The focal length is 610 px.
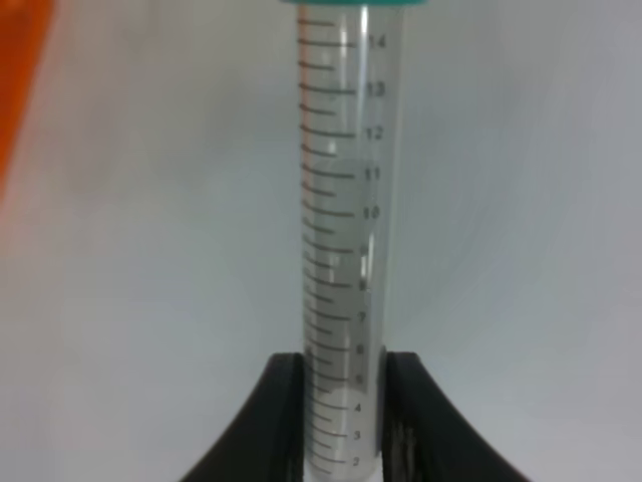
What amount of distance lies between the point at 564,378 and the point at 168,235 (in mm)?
215

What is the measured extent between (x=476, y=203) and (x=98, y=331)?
0.199m

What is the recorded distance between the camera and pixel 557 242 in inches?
12.27

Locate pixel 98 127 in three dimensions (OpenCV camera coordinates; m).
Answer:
(-0.108, -0.055, 0.296)

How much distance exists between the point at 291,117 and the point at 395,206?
0.221 ft

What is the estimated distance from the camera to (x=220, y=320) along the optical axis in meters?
0.308

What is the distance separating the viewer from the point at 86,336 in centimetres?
30.5

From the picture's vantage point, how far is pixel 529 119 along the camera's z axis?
1.000 ft

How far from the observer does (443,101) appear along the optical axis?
0.990 feet

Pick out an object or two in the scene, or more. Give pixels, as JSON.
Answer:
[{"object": "test tube", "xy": [341, 201]}]

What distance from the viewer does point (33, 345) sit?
305 millimetres

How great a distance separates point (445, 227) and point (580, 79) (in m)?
0.097

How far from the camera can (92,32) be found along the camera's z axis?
29.1 centimetres

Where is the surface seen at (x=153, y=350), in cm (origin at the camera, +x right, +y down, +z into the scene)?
(-8.5, 5.5, 30.8)

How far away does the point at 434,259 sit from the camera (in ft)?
1.016
